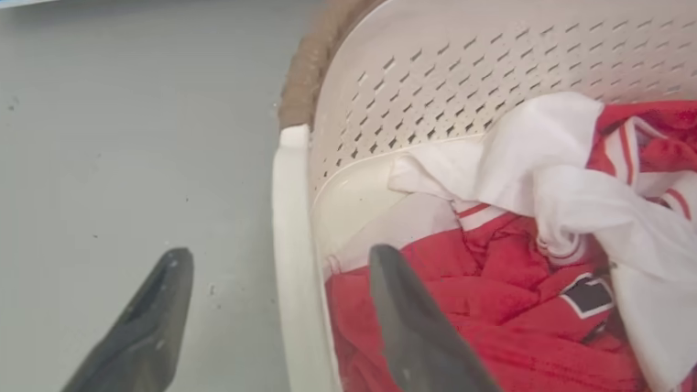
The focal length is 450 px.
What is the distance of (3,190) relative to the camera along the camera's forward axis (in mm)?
280

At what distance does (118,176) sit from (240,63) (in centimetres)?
11.8

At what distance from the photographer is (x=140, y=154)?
11.86 inches

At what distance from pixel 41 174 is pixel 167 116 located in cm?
9.5

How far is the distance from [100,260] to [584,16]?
0.31 m

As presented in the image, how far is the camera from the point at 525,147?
0.30 metres

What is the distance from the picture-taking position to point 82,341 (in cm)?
26.0

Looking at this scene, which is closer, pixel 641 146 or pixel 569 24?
pixel 569 24

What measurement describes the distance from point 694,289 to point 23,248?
40.1 centimetres

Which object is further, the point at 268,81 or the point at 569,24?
the point at 268,81

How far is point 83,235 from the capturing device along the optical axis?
280mm

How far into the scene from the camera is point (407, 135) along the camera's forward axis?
28.9 centimetres

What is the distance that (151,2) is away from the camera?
329mm

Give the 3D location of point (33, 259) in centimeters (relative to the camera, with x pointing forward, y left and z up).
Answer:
(27.1, 20.8, -4.1)

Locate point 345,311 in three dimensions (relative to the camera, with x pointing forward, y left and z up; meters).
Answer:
(0.262, 0.001, -0.068)

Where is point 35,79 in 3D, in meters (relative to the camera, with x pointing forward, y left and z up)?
(0.303, 0.225, 0.086)

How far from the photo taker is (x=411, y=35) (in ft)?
0.72

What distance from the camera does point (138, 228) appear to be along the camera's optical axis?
0.29 m

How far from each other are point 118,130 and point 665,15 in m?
0.32

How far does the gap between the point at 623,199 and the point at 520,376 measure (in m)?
0.12
